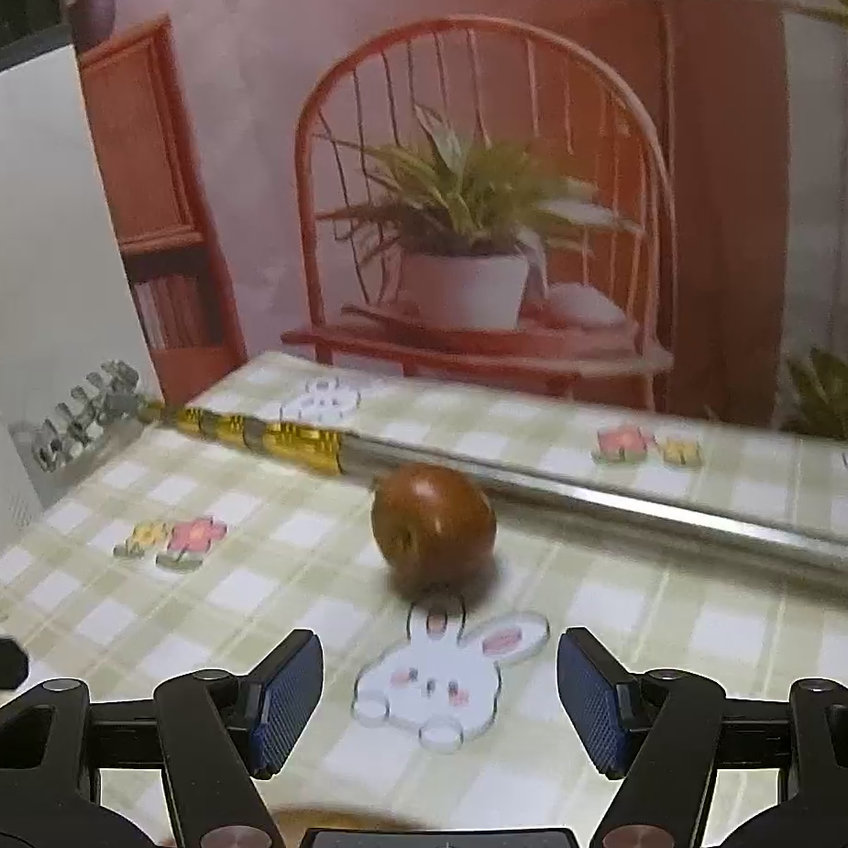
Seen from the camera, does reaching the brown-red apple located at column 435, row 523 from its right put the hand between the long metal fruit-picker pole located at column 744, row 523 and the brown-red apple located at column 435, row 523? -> yes
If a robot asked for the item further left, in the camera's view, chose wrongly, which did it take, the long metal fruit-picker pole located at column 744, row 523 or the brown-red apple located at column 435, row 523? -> the long metal fruit-picker pole
